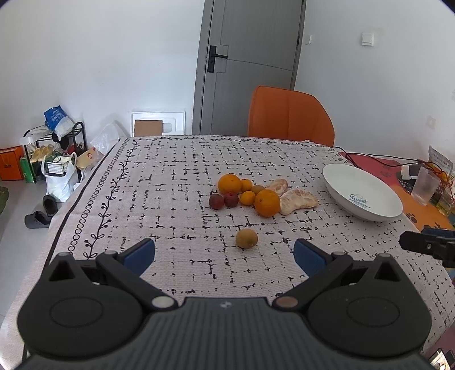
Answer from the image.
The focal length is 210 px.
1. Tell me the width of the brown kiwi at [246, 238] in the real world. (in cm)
2.9
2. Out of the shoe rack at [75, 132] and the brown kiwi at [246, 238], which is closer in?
brown kiwi
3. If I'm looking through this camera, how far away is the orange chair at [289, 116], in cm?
92.0
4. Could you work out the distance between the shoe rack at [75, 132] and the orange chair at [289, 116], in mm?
1697
